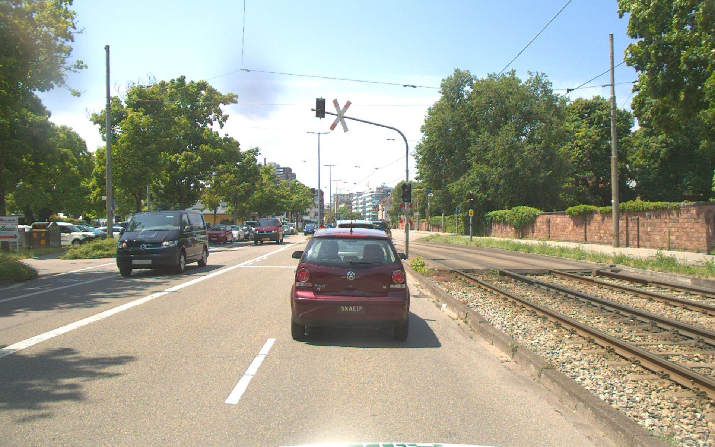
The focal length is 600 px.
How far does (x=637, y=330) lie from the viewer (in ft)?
29.8

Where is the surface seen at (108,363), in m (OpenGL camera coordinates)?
(-2.82, -1.51, -6.65)

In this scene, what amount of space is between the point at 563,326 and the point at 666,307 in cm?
316

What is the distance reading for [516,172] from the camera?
208 ft

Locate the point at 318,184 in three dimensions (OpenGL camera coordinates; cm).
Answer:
(-446, 335, -6021)

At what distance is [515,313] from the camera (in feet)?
34.6

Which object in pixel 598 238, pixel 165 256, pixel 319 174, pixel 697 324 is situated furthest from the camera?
pixel 319 174

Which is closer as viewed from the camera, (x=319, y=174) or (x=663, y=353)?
(x=663, y=353)

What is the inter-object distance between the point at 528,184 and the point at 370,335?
204 feet

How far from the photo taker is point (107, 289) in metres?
14.1

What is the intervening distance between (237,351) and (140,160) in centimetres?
3147

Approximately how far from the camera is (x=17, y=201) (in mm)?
67550

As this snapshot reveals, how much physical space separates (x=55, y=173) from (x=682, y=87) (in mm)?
33557

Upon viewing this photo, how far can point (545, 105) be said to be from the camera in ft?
216

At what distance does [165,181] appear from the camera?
41185 mm

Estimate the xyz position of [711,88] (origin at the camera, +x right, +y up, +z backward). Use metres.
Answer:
(11.33, 4.08, -19.56)

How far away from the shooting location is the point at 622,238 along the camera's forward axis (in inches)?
1276

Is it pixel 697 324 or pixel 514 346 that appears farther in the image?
pixel 697 324

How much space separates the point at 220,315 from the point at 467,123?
59203 mm

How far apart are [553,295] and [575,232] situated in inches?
1086

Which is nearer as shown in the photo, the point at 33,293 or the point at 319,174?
the point at 33,293

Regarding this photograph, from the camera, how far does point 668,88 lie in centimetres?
2256

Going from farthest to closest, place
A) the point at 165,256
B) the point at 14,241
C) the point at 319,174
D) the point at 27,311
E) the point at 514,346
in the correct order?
the point at 319,174, the point at 14,241, the point at 165,256, the point at 27,311, the point at 514,346
